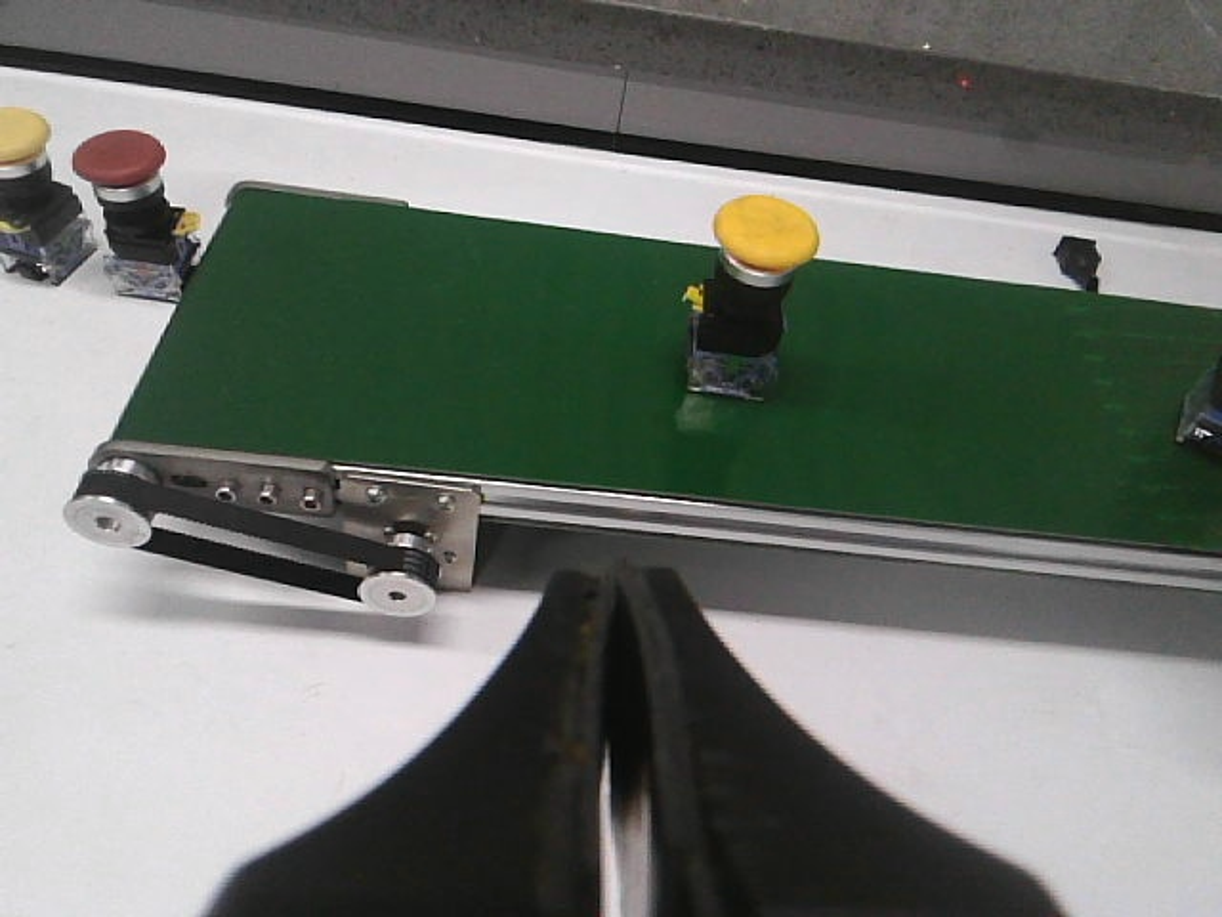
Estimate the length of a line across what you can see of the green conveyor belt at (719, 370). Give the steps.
Physical size ≈ 40.9 cm
Endpoints: (178, 312), (1174, 420)
Apparent size = √((1174 − 178)² + (420 − 312)²) = 1002 px
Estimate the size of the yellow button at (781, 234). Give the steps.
Physical size ≈ 3.6 cm
Endpoints: (715, 234), (818, 234)
Apparent size = 818 − 715 = 103 px
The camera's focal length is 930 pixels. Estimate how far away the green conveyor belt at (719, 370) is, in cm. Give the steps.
Distance from the camera = focal length × physical size ÷ apparent size = 930 × 40.9 ÷ 1002 = 38.0 cm
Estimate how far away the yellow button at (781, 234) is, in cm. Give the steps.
Distance from the camera = focal length × physical size ÷ apparent size = 930 × 3.6 ÷ 103 = 32.5 cm
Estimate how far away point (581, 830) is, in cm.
6.5
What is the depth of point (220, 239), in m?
0.395
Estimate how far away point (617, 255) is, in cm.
42.4
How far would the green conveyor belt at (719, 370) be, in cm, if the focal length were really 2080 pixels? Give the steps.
Distance from the camera = focal length × physical size ÷ apparent size = 2080 × 40.9 ÷ 1002 = 84.9 cm
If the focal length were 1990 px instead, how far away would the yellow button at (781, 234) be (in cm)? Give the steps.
Distance from the camera = focal length × physical size ÷ apparent size = 1990 × 3.6 ÷ 103 = 69.6 cm
